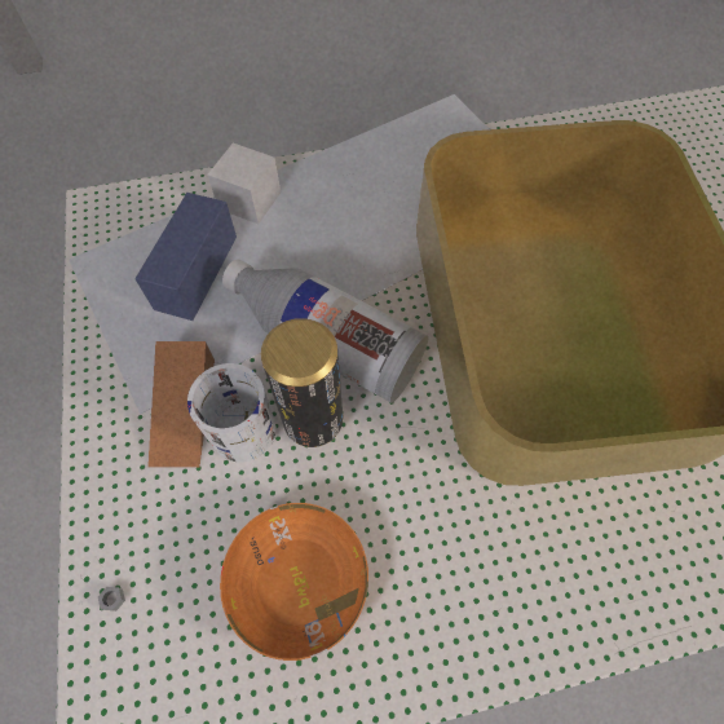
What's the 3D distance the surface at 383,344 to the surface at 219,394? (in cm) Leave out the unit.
15
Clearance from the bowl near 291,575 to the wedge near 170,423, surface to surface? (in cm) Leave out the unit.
8
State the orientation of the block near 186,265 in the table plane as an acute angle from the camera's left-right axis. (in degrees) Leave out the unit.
73
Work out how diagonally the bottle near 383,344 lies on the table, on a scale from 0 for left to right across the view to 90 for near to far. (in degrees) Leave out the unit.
32
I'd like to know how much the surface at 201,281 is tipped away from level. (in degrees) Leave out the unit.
90
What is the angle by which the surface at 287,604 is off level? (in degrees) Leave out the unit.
0
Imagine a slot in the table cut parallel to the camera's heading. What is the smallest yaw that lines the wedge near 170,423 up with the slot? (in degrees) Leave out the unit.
0
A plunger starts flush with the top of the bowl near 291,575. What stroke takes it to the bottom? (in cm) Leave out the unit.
3
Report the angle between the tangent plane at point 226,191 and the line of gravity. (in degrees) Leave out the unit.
0
